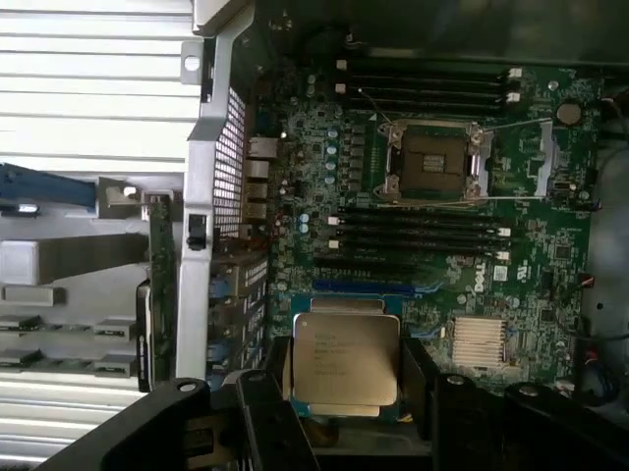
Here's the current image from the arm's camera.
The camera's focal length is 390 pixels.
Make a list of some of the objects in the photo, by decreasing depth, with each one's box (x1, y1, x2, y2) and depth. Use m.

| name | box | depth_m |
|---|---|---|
| blue expansion slot | [313, 280, 441, 298] | 0.358 |
| black RAM slot | [314, 257, 421, 274] | 0.356 |
| black RAM slot | [339, 239, 496, 255] | 0.355 |
| black RAM slot | [336, 228, 511, 247] | 0.353 |
| black RAM slot | [339, 216, 494, 234] | 0.353 |
| black RAM slot | [338, 206, 502, 223] | 0.352 |
| silver heatsink | [452, 317, 505, 368] | 0.350 |
| metal CPU socket | [400, 132, 467, 192] | 0.349 |
| black RAM slot | [348, 98, 504, 116] | 0.348 |
| green computer motherboard | [256, 61, 603, 392] | 0.348 |
| black RAM slot | [342, 74, 519, 96] | 0.346 |
| black RAM slot | [346, 86, 505, 106] | 0.342 |
| metal CPU socket | [293, 311, 400, 407] | 0.136 |

